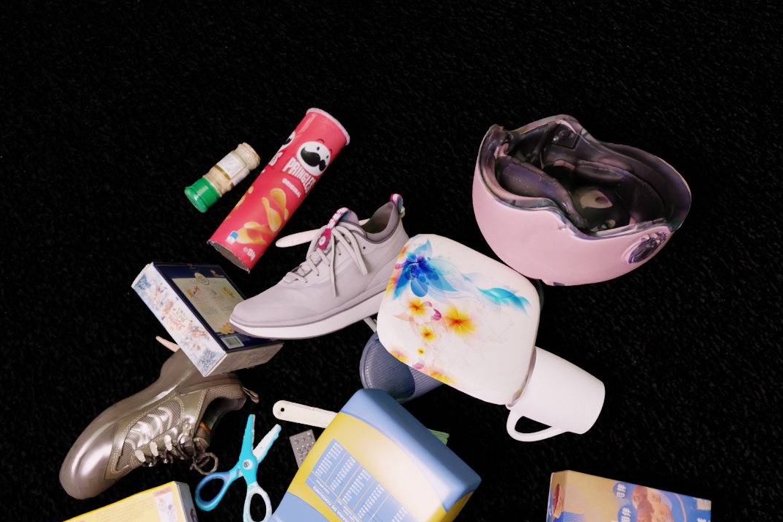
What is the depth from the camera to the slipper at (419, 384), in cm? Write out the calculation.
Edge pixels: (359, 371), (543, 307)
Real size across the line of sight ≈ 23.6 cm
Apparent size = √((543 - 359)² + (371 - 307)²) = 195 px
Focal length ≈ 670 px
Depth = focal length · real size / apparent size = 670 · 23.6 / 195 = 81.1 cm
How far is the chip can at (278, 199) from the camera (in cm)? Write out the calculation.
Edge pixels: (334, 118), (227, 258)
Real size across the line of sight ≈ 23.8 cm
Apparent size = √((334 - 227)² + (258 - 118)²) = 176 px
Depth = focal length · real size / apparent size = 670 · 23.8 / 176 = 90.6 cm
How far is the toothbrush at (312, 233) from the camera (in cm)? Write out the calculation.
Edge pixels: (275, 245), (405, 212)
Real size across the line of sight ≈ 18.1 cm
Apparent size = √((405 - 275)² + (245 - 212)²) = 134 px
Depth = focal length · real size / apparent size = 670 · 18.1 / 134 = 90.5 cm
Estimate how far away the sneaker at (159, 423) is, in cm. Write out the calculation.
Edge pixels: (79, 498), (232, 373)
Real size across the line of sight ≈ 23.1 cm
Apparent size = √((232 - 79)² + (498 - 373)²) = 198 px
Depth = focal length · real size / apparent size = 670 · 23.1 / 198 = 78.2 cm
